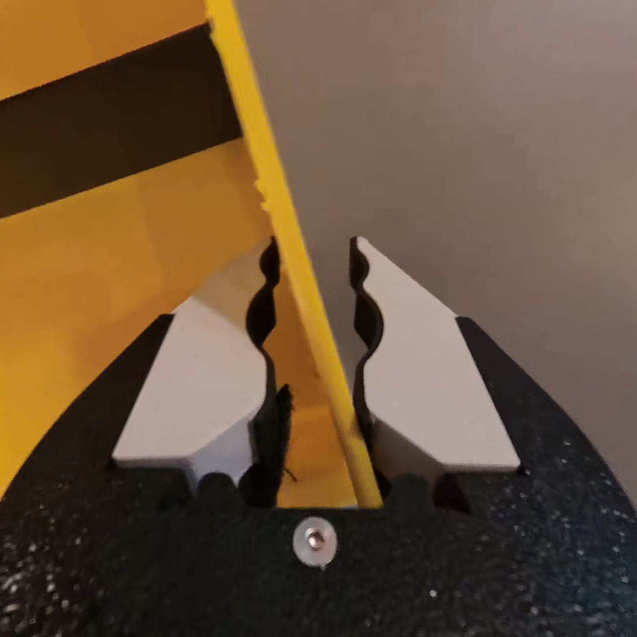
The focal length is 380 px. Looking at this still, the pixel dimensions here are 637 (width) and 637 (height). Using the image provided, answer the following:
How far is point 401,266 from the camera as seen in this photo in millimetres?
170

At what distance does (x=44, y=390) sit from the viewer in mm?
188

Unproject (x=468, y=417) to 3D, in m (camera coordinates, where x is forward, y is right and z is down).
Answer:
(0.073, 0.028, 0.018)

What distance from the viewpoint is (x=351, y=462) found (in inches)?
3.47

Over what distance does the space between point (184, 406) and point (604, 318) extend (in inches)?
6.90

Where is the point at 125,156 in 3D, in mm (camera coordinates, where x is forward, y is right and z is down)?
(153, -82, -70)

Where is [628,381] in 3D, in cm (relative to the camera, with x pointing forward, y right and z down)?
(16.9, 13.3, 2.5)

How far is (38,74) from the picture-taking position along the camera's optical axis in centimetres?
16.3

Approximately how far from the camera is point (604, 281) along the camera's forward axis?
0.535 feet

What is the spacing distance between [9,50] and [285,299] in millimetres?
175

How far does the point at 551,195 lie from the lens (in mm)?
160

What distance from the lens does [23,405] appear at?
189 mm

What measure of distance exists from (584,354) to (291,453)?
133 mm

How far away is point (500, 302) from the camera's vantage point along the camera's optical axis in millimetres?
169

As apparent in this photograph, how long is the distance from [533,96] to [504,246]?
6.5cm

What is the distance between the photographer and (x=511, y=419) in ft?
0.240
